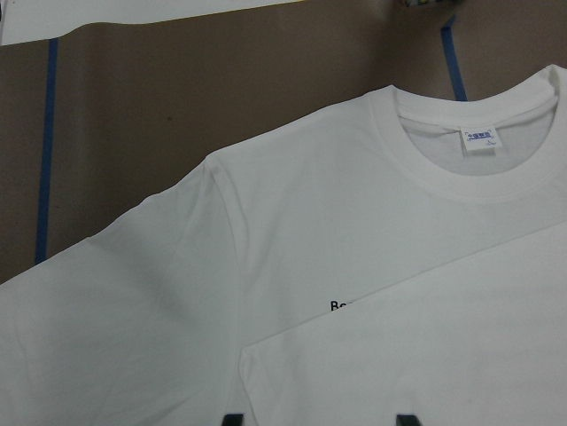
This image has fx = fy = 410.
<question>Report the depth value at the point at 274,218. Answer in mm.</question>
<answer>That's 360 millimeters.</answer>
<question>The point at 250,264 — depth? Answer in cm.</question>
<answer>34.8 centimeters or so.</answer>
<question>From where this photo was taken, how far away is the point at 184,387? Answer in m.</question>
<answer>Around 0.323 meters.</answer>
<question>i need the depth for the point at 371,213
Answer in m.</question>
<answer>Its depth is about 0.355 meters.</answer>
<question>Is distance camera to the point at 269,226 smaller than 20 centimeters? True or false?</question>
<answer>False</answer>
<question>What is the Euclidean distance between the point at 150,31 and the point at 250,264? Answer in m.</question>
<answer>Roughly 0.272 meters.</answer>
